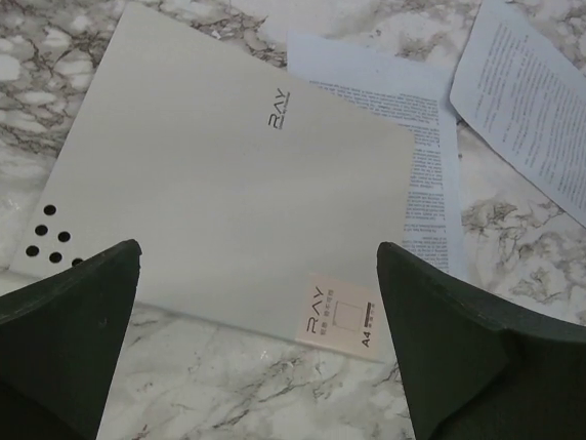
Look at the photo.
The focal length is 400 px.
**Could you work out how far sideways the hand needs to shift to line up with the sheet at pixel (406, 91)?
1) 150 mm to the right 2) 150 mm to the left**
1

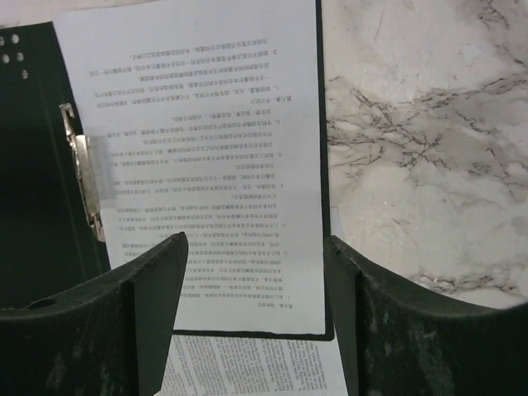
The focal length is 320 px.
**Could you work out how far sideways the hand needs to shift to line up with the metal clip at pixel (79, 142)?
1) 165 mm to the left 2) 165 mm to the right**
1

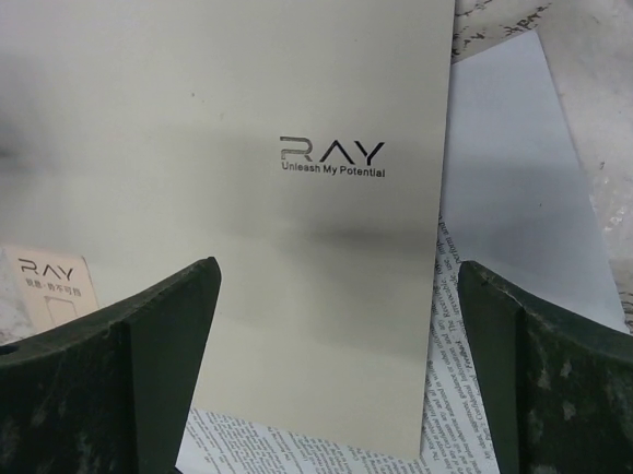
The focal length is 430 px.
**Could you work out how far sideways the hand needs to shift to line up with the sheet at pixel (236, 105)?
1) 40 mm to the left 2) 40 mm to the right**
1

